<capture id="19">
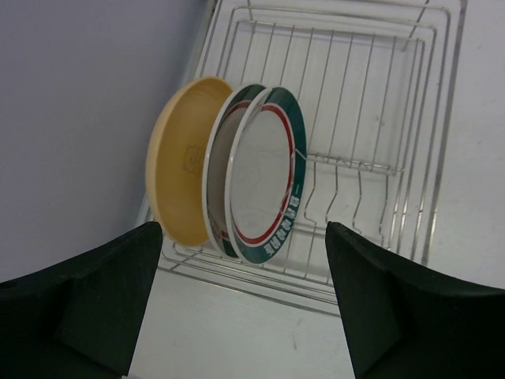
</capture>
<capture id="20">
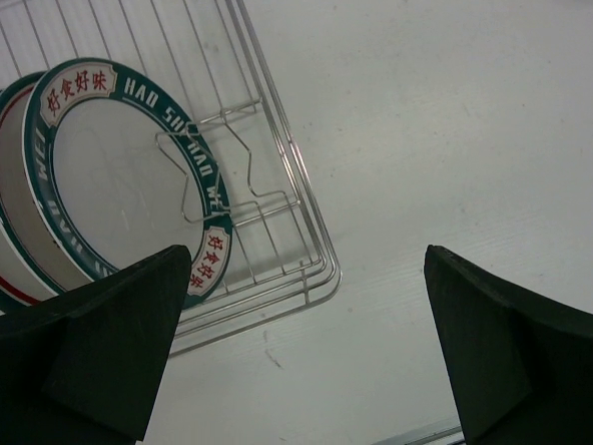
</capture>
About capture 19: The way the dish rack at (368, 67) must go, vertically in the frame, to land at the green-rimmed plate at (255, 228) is down.
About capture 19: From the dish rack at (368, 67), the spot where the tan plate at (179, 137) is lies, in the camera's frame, 25.2 cm to the left, 13.1 cm down and 13.4 cm back.
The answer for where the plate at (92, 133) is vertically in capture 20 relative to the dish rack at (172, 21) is down.
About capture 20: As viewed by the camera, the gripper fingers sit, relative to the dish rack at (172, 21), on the right.
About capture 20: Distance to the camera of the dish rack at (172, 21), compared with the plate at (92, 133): farther.
